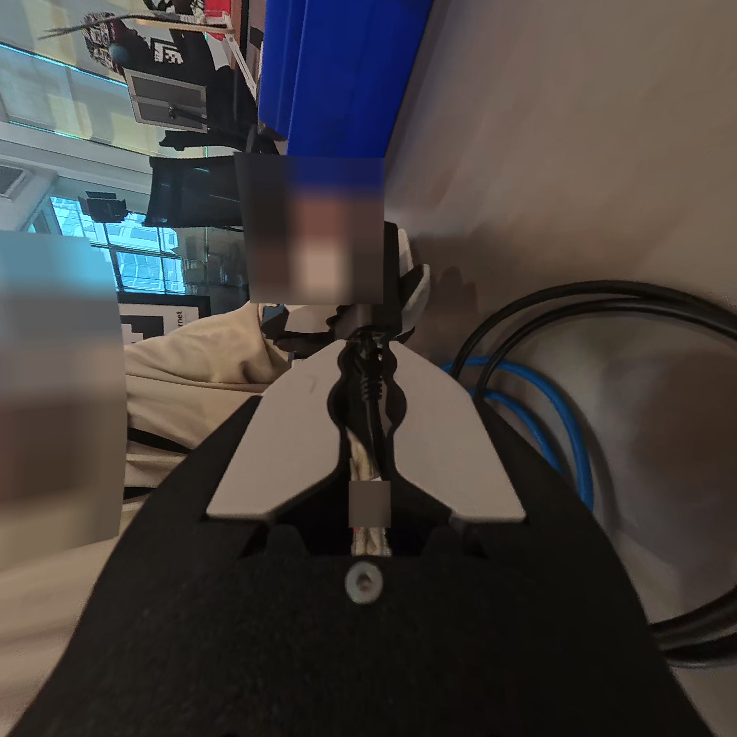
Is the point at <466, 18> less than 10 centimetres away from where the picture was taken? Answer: No.
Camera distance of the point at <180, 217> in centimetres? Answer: The depth is 113.3 centimetres.
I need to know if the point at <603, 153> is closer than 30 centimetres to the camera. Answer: Yes.
